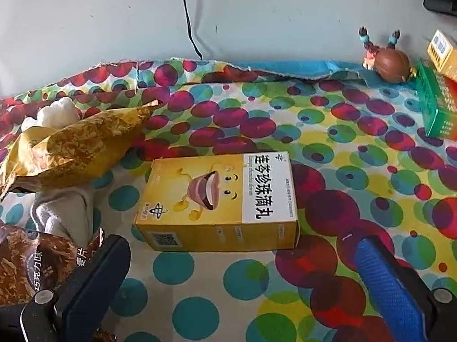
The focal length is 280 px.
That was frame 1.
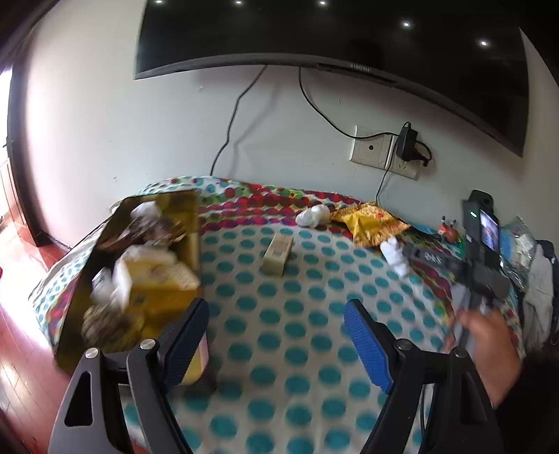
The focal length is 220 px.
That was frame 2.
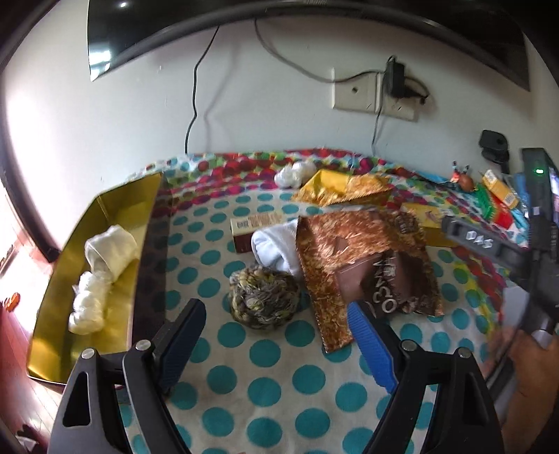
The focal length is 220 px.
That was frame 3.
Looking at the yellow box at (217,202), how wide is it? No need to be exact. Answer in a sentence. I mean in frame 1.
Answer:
I'd put it at 6 cm.
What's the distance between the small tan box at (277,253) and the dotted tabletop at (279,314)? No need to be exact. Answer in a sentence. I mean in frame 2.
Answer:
I'd say 8 cm.
